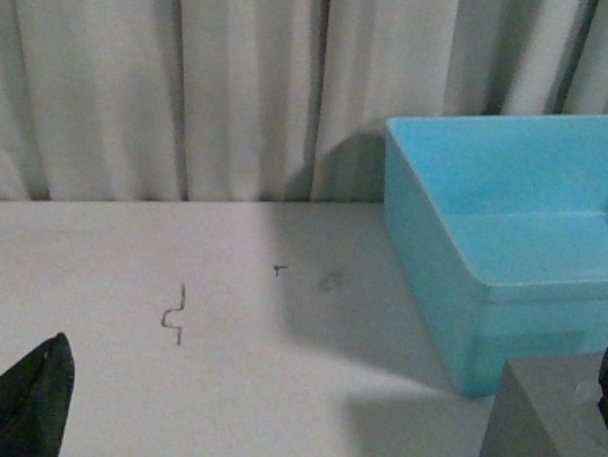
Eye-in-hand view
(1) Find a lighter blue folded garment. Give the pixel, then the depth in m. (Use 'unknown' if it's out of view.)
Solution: unknown
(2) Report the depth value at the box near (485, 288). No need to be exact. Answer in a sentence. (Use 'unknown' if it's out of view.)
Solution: The depth is 0.38 m.
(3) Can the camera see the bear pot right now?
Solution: no
